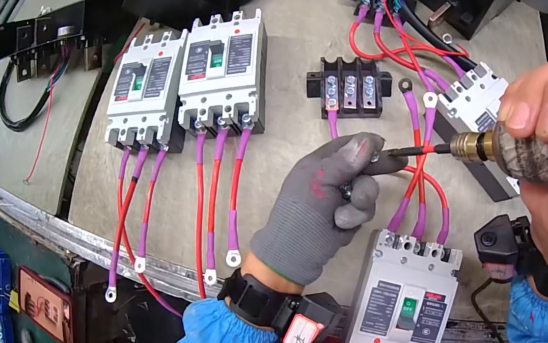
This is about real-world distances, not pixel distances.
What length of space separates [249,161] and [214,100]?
89 millimetres

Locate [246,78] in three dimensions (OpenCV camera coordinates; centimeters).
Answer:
(-3.4, -10.1, 33.5)

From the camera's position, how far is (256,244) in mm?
252

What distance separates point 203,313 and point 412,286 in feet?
0.640

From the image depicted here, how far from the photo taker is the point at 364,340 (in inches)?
10.20

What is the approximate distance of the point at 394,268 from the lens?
271 mm

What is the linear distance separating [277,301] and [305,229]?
6.8cm

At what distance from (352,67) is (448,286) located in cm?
28.6

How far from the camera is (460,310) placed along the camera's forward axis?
12.06 inches

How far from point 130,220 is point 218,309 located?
0.219m

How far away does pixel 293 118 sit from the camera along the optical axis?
1.270ft

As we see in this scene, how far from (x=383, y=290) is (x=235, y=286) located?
0.136 meters

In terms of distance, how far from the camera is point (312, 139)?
377 mm

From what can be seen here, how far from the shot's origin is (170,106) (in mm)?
357

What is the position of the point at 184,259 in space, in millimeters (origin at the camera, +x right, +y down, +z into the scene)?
(-117, 106, 375)

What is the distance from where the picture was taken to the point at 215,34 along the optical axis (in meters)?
0.358

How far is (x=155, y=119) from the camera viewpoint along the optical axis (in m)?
0.350

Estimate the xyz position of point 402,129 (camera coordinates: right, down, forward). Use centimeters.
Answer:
(15.5, -5.4, 35.8)
